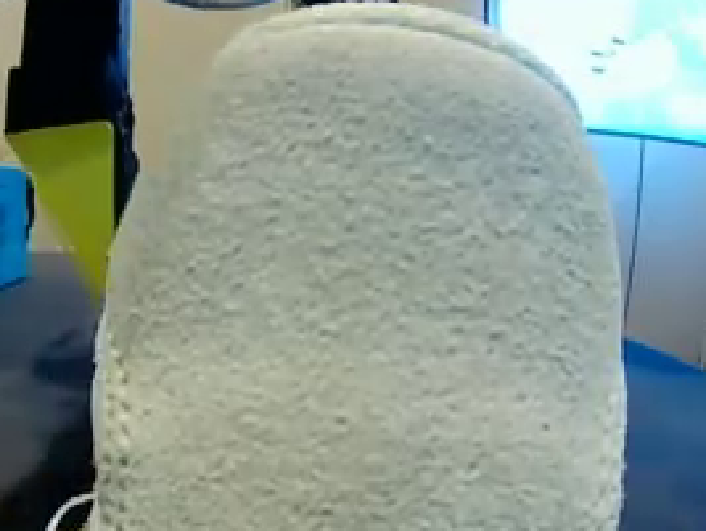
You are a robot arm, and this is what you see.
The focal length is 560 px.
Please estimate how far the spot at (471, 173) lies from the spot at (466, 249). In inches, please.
0.3 inches.
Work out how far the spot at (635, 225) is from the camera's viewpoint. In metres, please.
2.359 metres.
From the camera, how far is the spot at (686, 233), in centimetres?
232.4 centimetres.
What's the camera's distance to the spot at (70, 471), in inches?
7.5 inches.
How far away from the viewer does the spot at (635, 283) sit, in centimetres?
238.9 centimetres.
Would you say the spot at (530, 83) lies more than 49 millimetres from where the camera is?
Yes.
